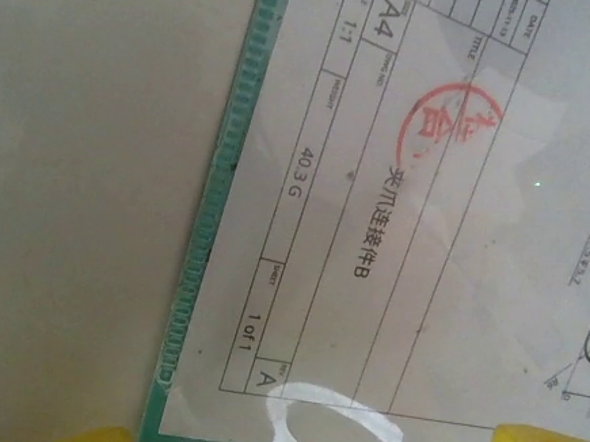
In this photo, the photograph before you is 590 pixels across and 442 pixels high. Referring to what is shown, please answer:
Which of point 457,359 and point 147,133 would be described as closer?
point 147,133

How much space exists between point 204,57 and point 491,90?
5.6 cm

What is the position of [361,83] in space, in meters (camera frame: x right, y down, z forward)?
(0.012, -0.024, 0.096)

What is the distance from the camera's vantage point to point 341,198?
3.96 inches

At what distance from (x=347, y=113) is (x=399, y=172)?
0.052ft

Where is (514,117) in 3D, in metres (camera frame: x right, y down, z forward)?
(0.044, -0.021, 0.108)

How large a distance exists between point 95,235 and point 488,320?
0.278ft

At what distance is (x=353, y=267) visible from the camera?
0.105 metres

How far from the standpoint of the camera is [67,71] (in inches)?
3.24

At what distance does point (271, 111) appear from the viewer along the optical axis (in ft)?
0.305

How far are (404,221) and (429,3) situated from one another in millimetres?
40

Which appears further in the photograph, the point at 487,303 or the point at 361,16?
the point at 487,303

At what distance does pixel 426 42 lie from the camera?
9.8 cm

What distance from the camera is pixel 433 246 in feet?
0.357

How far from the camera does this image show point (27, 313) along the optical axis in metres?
0.088

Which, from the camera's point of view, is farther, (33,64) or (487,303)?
(487,303)

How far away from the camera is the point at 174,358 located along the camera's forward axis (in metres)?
0.098

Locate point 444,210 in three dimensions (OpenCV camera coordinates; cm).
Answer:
(3.0, -0.2, 10.8)

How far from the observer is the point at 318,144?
97mm

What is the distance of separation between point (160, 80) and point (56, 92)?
0.052 ft
